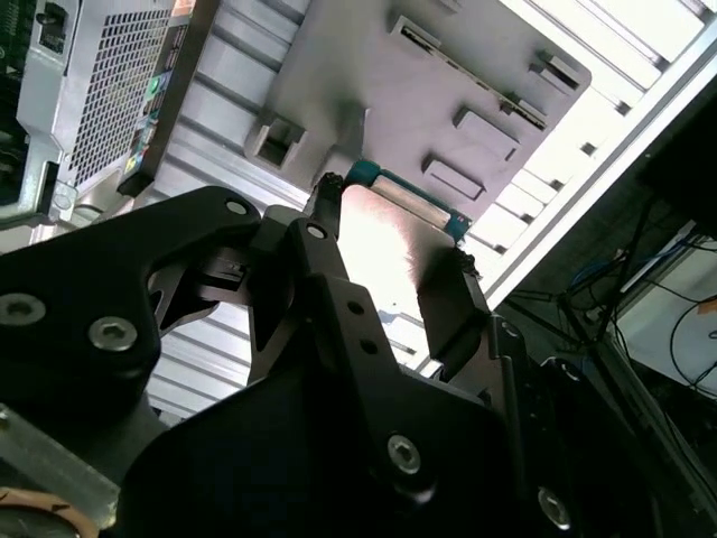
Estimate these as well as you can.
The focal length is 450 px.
Prompt: Distance of the spot at x=140, y=84 from camera < 20 in?
Response: yes

Prompt: Does the spot at x=584, y=128 or the spot at x=45, y=238 sit farther from the camera? Tell me briefly.
Response: the spot at x=584, y=128

Prompt: How far does the camera sit from the spot at x=225, y=93? Tell me briefly.
Response: I'd say 14.6 in.

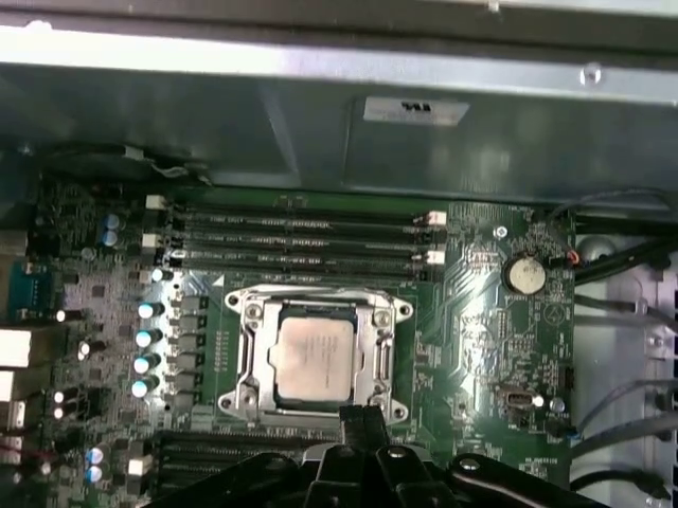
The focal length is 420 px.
Prompt: Distance of the spot at x=57, y=207 from camera < 20 in?
Response: yes

Prompt: Does the spot at x=486, y=324 or the spot at x=85, y=33 sit farther from the camera? Tell me briefly.
Response: the spot at x=486, y=324

Prompt: How far does the camera sit from the spot at x=509, y=358? Tell me briefly.
Response: I'd say 9.1 in.

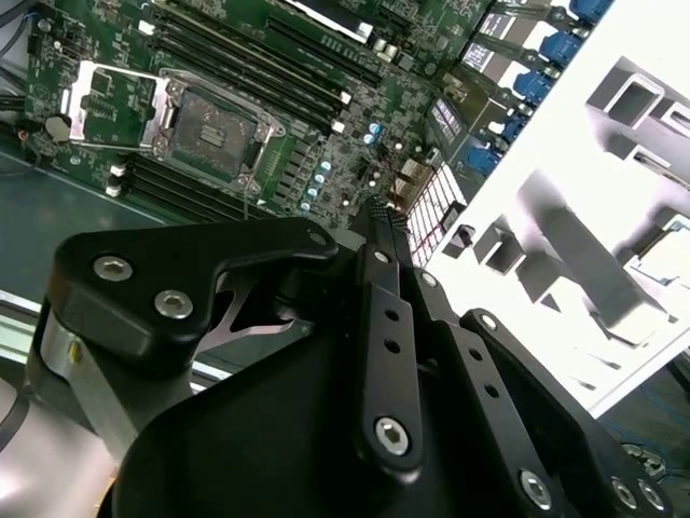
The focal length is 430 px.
Prompt: Distance of the spot at x=457, y=136 from camera < 6 in?
Response: no

Prompt: Does the spot at x=533, y=478 or the spot at x=297, y=161 sit farther from the camera? Tell me briefly.
Response: the spot at x=297, y=161

Prompt: How far does the camera sit from the spot at x=237, y=314? Tell me briefly.
Response: I'd say 4.0 in.

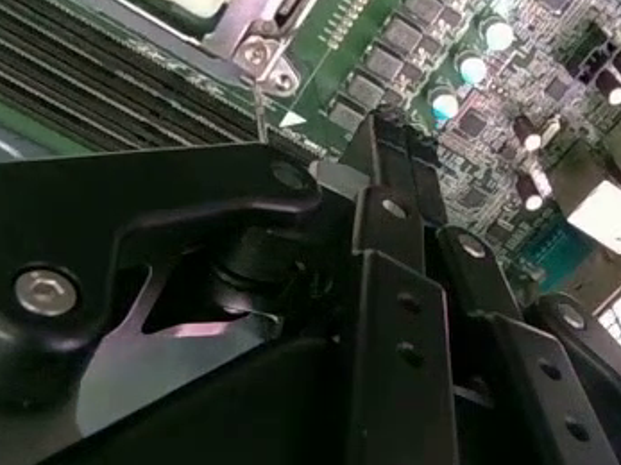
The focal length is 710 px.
Prompt: Distance of the spot at x=539, y=392 from camera < 7 in?
Response: yes

Prompt: Does the spot at x=49, y=83 or the spot at x=92, y=451 sit farther from the camera? Tell me briefly.
Response: the spot at x=49, y=83

Prompt: How far does the camera sit from the spot at x=514, y=102? Tell me briefly.
Response: I'd say 8.7 in.

